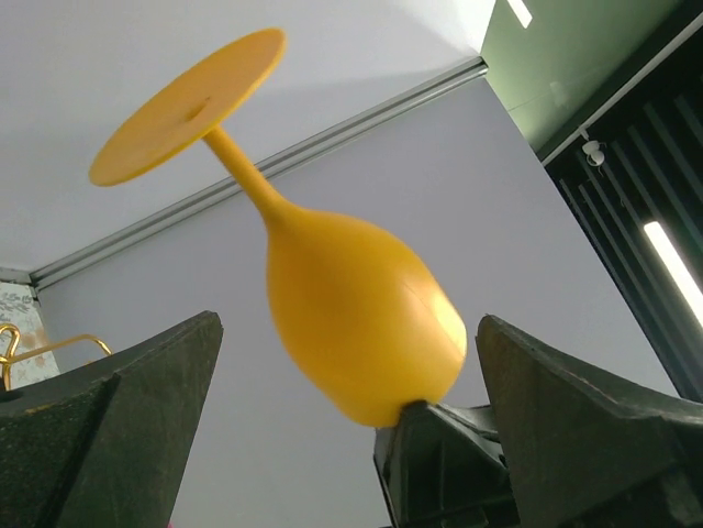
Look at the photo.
- For this image, determine the depth of the spot at (322, 119). Give it in millimeters. Answer in a sentence.
- In camera coordinates, the spot at (322, 119) has a depth of 787 millimeters.
- Is the distance from the camera to the spot at (313, 18) greater than the distance to the spot at (623, 221)?
- No.
- Of the spot at (282, 294) and the spot at (604, 458), which one is farther from the camera? Answer in a sentence.
- Comparing the spot at (604, 458) with the spot at (282, 294), the object at greater depth is the spot at (282, 294).
